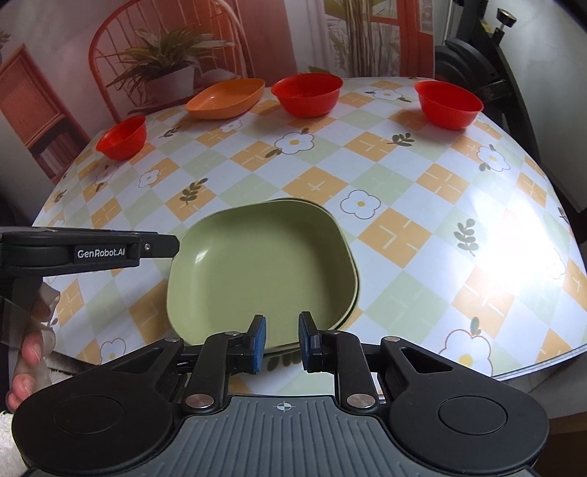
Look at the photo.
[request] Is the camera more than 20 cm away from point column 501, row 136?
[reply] Yes.
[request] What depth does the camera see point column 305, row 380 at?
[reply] 20.2 cm.
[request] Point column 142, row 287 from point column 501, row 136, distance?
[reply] 60.2 cm.
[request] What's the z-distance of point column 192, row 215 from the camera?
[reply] 32.6 cm.
